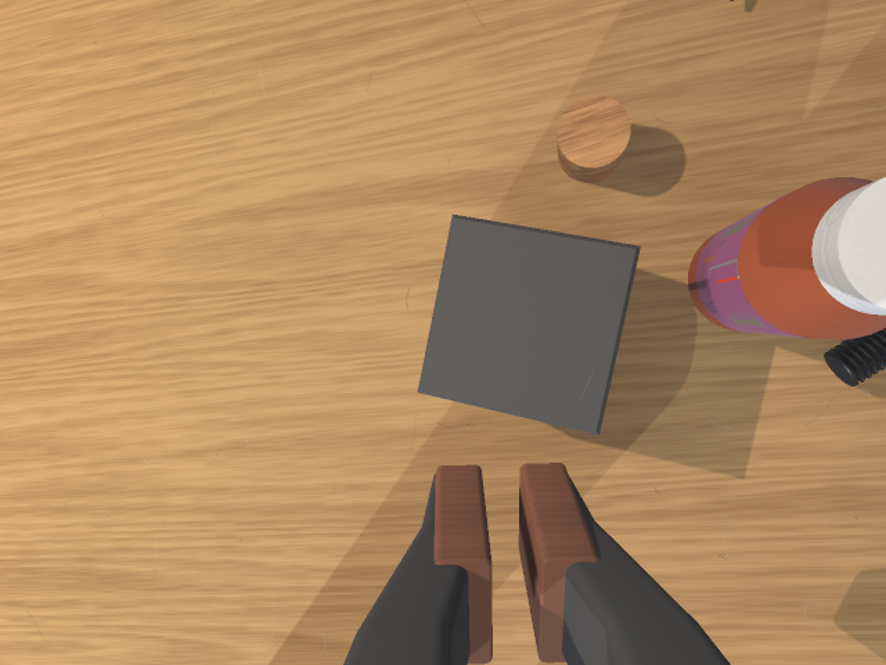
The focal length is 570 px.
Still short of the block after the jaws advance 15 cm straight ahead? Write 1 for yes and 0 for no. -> 0
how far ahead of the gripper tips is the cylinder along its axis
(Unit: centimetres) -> 12.2 cm
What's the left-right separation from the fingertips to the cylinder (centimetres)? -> right by 4.4 cm
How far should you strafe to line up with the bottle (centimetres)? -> right by 7.4 cm
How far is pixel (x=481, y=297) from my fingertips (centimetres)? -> 8.2 cm
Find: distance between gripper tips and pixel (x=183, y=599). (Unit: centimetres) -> 23.5 cm
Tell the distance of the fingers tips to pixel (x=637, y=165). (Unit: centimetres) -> 17.0 cm
